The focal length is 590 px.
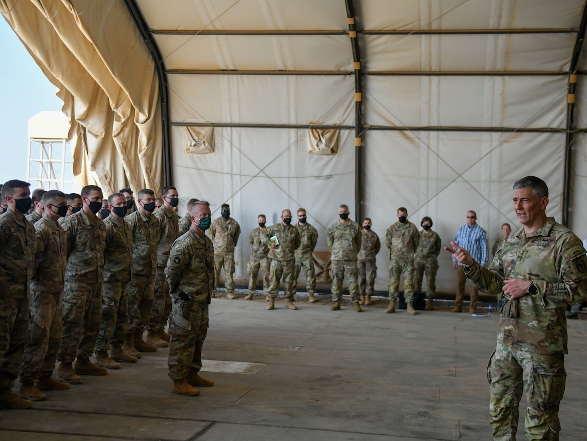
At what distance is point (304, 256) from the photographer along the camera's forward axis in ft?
36.5

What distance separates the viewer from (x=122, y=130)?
429 inches

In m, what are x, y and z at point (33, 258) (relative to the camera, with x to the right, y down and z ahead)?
(-2.02, 0.30, 4.55)

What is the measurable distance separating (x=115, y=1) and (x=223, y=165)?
363 cm

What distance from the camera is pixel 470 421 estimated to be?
446 centimetres

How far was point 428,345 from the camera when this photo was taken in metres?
7.32

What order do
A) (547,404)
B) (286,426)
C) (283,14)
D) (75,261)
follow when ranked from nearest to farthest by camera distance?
(547,404)
(286,426)
(75,261)
(283,14)

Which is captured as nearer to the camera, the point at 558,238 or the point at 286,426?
the point at 558,238

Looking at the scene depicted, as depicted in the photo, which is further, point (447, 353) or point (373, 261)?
point (373, 261)

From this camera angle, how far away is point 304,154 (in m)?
11.4

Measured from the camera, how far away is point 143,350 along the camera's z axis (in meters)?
6.64

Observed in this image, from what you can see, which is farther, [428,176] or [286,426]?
[428,176]

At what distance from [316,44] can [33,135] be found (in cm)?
989

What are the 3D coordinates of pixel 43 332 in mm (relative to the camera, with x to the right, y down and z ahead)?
(-2013, 901, 4710)

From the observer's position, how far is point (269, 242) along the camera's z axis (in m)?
10.4

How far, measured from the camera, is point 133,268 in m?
6.45

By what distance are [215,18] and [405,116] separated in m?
3.85

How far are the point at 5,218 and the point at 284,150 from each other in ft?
24.3

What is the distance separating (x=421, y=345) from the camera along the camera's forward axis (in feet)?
24.0

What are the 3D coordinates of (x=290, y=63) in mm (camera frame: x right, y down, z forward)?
(-58, -2946, 11000)

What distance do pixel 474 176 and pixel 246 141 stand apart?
439 centimetres

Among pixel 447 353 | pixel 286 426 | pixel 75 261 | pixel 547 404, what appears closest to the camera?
pixel 547 404

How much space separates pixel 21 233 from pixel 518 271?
3553 mm
